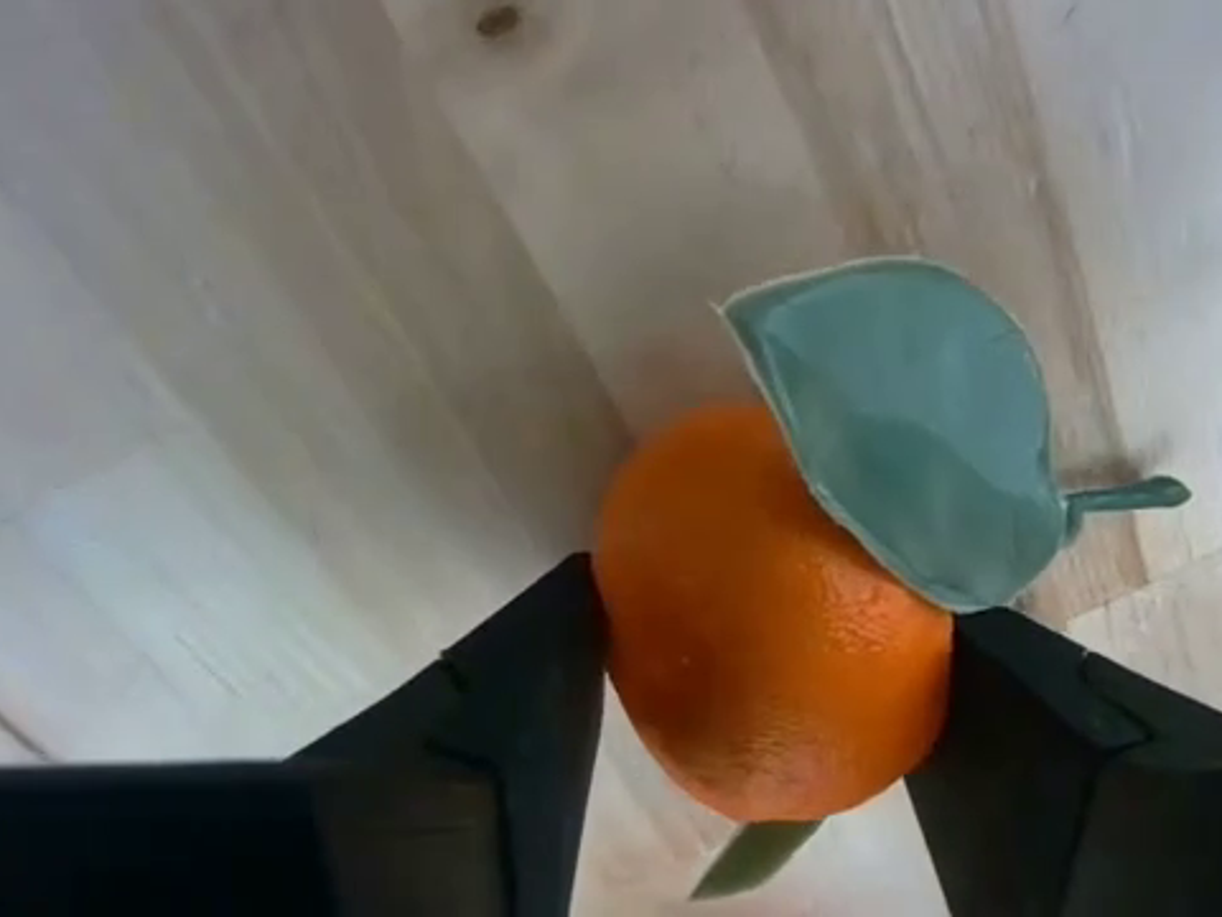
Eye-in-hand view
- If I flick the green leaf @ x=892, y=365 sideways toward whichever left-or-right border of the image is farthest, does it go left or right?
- left
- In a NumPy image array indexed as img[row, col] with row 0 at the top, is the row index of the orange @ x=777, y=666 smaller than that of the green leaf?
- no
